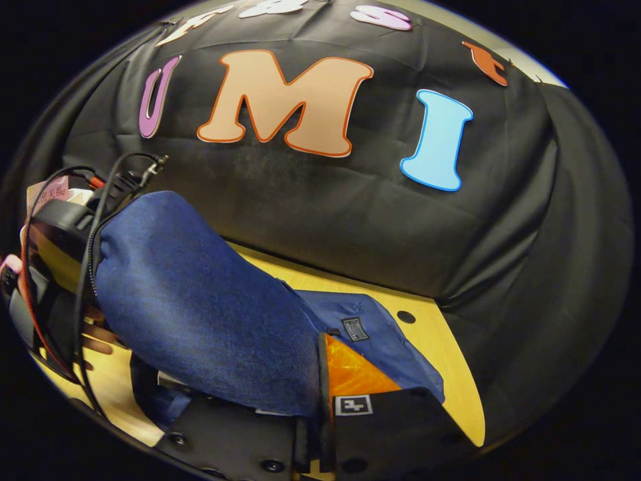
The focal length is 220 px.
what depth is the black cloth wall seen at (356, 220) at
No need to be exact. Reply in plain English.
I'd estimate 0.50 m.
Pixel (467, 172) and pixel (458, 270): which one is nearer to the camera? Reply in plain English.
The closer one is pixel (467, 172).
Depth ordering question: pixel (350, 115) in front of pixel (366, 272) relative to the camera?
Yes.
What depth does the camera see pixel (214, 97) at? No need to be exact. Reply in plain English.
Around 0.35 m.
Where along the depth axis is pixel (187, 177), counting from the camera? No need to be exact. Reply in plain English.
I'd say 0.47 m.
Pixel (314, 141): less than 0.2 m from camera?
No.
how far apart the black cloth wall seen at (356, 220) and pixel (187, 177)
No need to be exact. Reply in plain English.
Best guess: 0.46 m.
